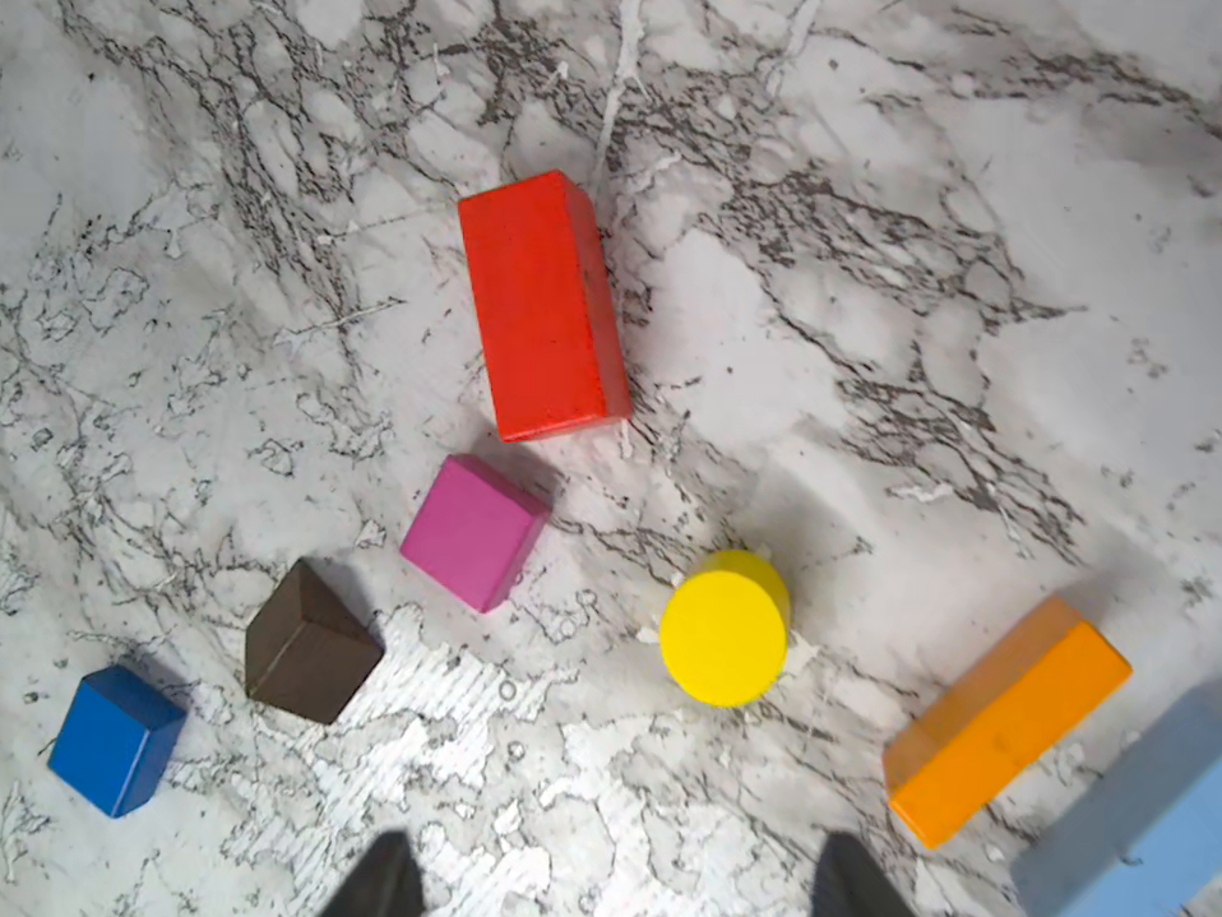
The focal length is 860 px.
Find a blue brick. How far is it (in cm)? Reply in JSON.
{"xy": [1195, 790], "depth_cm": 17.7}
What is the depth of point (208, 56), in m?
0.27
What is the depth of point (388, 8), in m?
0.26
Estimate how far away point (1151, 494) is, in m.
0.21
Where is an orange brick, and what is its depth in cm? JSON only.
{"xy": [1051, 667], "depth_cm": 18.4}
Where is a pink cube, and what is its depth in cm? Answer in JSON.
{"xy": [481, 518], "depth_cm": 23.1}
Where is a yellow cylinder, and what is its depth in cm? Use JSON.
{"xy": [727, 614], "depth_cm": 20.0}
